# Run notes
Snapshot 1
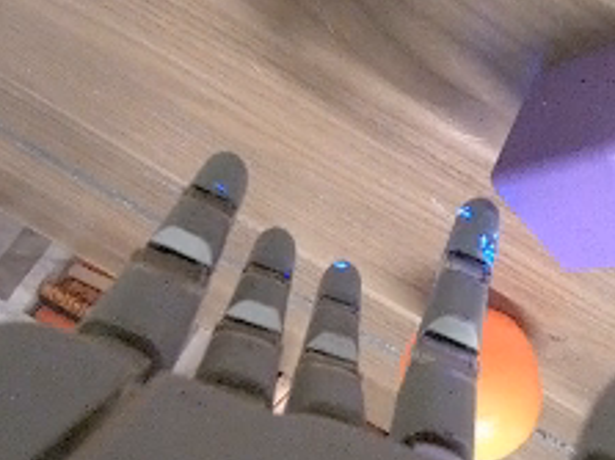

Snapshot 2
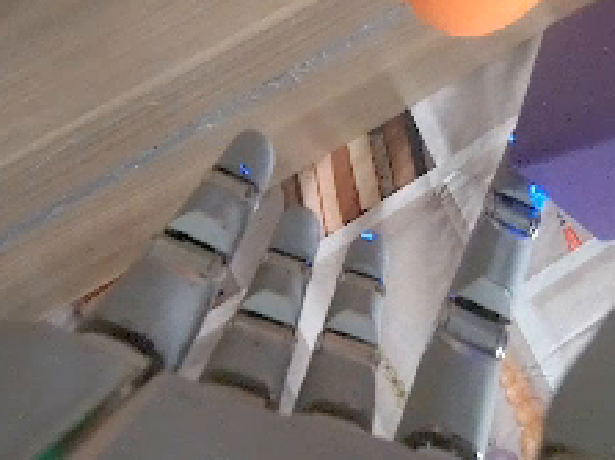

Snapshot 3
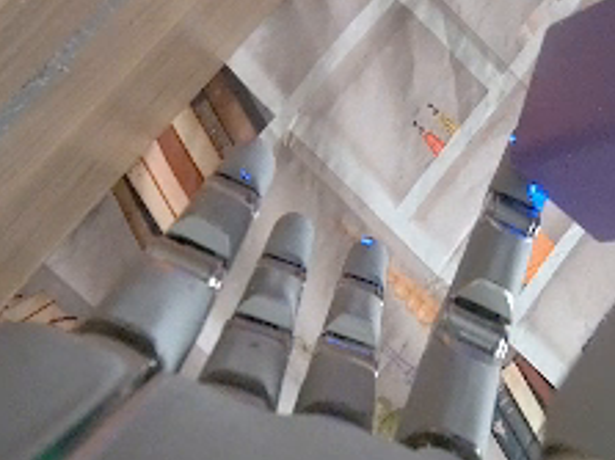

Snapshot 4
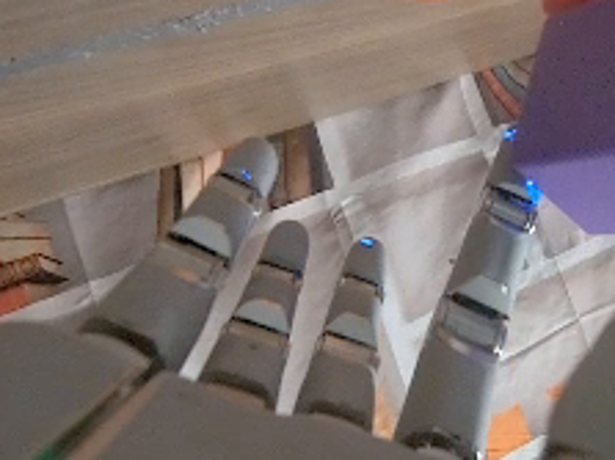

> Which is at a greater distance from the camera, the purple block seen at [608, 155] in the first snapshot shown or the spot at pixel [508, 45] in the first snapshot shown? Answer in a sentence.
The farther one is the spot at pixel [508, 45] in the first snapshot shown.
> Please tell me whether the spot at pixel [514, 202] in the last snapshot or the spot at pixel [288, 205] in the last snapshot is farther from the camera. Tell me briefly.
Probably the spot at pixel [288, 205] in the last snapshot.
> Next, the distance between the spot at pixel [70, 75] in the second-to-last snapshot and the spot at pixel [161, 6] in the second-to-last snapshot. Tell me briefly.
Estimated: 7.3 cm.
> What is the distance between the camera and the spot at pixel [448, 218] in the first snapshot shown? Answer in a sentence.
It's 26.9 cm away.
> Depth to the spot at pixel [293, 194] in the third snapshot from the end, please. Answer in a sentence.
The camera is 65.5 cm from the spot at pixel [293, 194] in the third snapshot from the end.
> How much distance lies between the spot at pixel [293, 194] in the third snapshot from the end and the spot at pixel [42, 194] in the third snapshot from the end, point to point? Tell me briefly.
About 30.2 cm.
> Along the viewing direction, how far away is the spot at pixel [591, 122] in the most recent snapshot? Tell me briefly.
About 12.0 cm.
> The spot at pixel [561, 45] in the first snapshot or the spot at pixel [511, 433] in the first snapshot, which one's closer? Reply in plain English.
Looks like the spot at pixel [561, 45] in the first snapshot.
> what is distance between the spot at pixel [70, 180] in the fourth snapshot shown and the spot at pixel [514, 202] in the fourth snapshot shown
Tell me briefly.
Around 47.2 cm.
